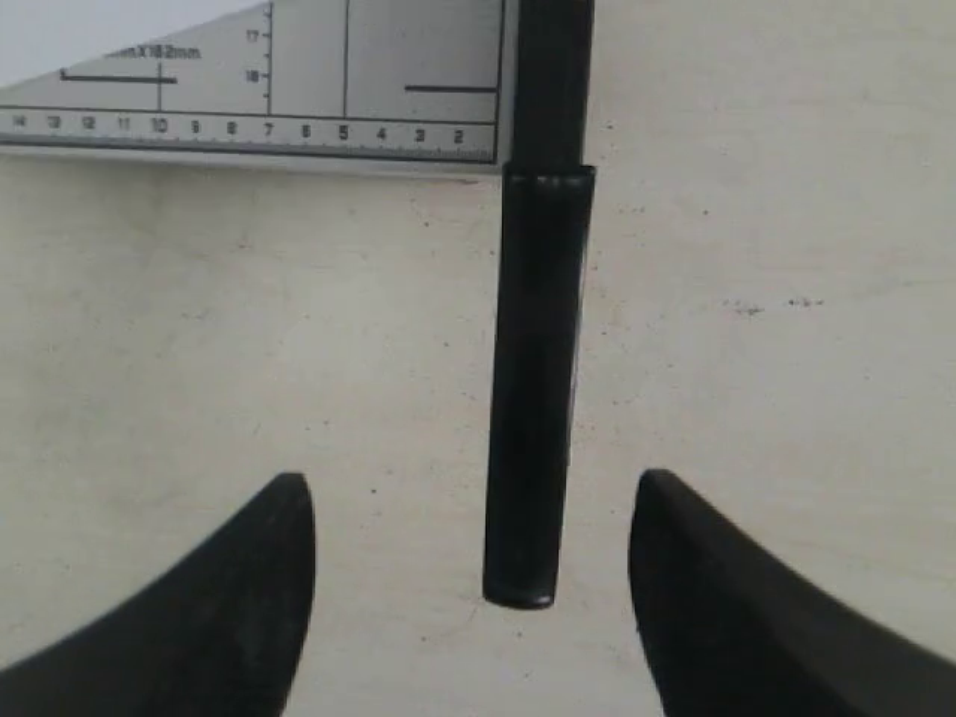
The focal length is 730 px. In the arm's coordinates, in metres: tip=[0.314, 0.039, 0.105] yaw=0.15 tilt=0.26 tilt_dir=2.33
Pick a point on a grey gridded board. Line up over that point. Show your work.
Grey gridded board: at (399, 85)
Spot straight below the gripper: (496, 453)
Gap right in the image ≈ -0.031 m
Gap up in the image ≈ 0.083 m
Image right, in the arm's axes = (cos(yaw), sin(yaw)) = (cos(0.15), sin(0.15)) = (0.989, 0.149)
Image up, in the arm's axes = (-sin(yaw), cos(yaw)) = (-0.149, 0.989)
Move = gap right × image right + gap up × image up = -0.031 × (0.989, 0.149) + 0.083 × (-0.149, 0.989) = (-0.043, 0.077) m
New position = tip + move = (0.314, 0.039) + (-0.043, 0.077) = (0.271, 0.116) m
Length of the move = √((-0.043)² + 0.077²) = 0.088 m
Already lined up (within 0.02 m)? 0.088 ≥ 0.02, so no
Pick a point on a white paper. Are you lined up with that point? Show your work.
White paper: at (48, 36)
Spot straight below the gripper: (496, 453)
Gap right in the image ≈ -0.125 m
Gap up in the image ≈ 0.095 m
Image right, in the arm's axes = (cos(yaw), sin(yaw)) = (cos(0.15), sin(0.15)) = (0.989, 0.149)
Image up, in the arm's axes = (-sin(yaw), cos(yaw)) = (-0.149, 0.989)
Move = gap right × image right + gap up × image up = -0.125 × (0.989, 0.149) + 0.095 × (-0.149, 0.989) = (-0.138, 0.075) m
New position = tip + move = (0.314, 0.039) + (-0.138, 0.075) = (0.176, 0.114) m
Length of the move = √((-0.138)² + 0.075²) = 0.157 m
Lined up (within 0.02 m)? 0.157 ≥ 0.02, so no
